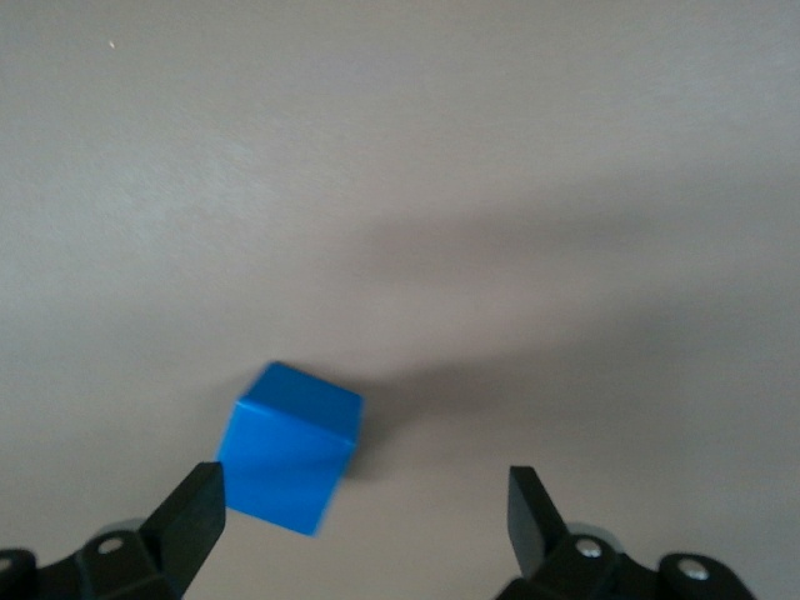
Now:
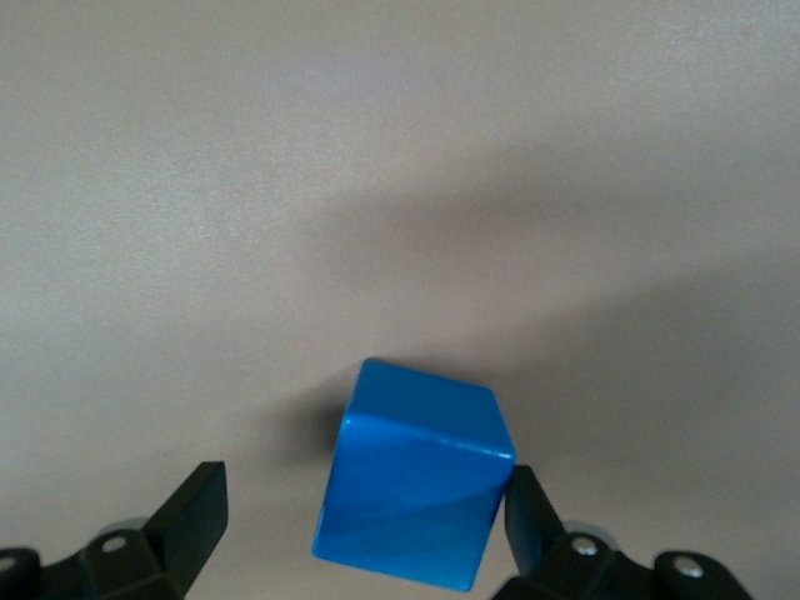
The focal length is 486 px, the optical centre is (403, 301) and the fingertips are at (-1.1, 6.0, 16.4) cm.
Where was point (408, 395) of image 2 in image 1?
[292, 392]
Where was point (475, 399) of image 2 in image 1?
[344, 400]
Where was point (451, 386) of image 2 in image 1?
[331, 389]
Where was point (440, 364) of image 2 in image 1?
[328, 371]
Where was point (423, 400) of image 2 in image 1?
[303, 396]
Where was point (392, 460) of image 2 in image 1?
[269, 436]
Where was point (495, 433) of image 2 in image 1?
[348, 426]
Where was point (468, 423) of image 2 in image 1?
[329, 416]
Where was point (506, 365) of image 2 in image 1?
[376, 377]
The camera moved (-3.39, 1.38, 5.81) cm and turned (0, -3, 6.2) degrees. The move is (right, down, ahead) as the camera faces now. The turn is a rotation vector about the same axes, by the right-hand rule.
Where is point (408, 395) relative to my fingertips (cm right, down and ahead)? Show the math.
Same point in image 1: (292, 392)
Lens distortion: small
With the camera's turn undone = (292, 392) rotated by (0, 3, -6.2) degrees = (329, 401)
Disparity in x = 329 - 408 = -79 px
Pixels from centre = 329 - 403 = -74 px
Depth = (focal length * move right - pixels from centre * move ahead) / disparity = (486 * (-3.39) - (-74) * 5.81) / (-79) = (-1647.54 - (-429.94)) / (-79) = -1217.6 / (-79) = 15.4 cm
Right of the camera = (x - centre x) * depth / focal length = (408 - 403) * 15.4 / 486 = 0.2 cm
Down from the camera = (y - centre y) * depth / focal length = (395 - 301) * 15.4 / 486 = 3.0 cm
From the fingertips = (right, down, depth) - fingertips = (0.2, 3.0, 15.4) - (-1.1, 6.0, 16.4) = (1.3, -3.0, -1.0) cm
Is that point where the fingertips would close? no
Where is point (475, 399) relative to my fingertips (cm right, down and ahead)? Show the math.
Same point in image 1: (344, 400)
Lens distortion: small
With the camera's turn undone = (344, 400) rotated by (0, 3, -6.2) degrees = (381, 404)
Disparity in x = 381 - 475 = -94 px
Pixels from centre = 381 - 403 = -22 px
Depth = (focal length * move right - pixels from centre * move ahead) / disparity = (486 * (-3.39) - (-22) * 5.81) / (-94) = (-1647.54 - (-127.82)) / (-94) = -1519.72 / (-94) = 16.2 cm
Right of the camera = (x - centre x) * depth / focal length = (475 - 403) * 16.2 / 486 = 2.4 cm
Down from the camera = (y - centre y) * depth / focal length = (399 - 301) * 16.2 / 486 = 3.3 cm
From the fingertips = (right, down, depth) - fingertips = (2.4, 3.3, 16.2) - (-1.1, 6.0, 16.4) = (3.5, -2.7, -0.2) cm
Is that point where the fingertips would close? no
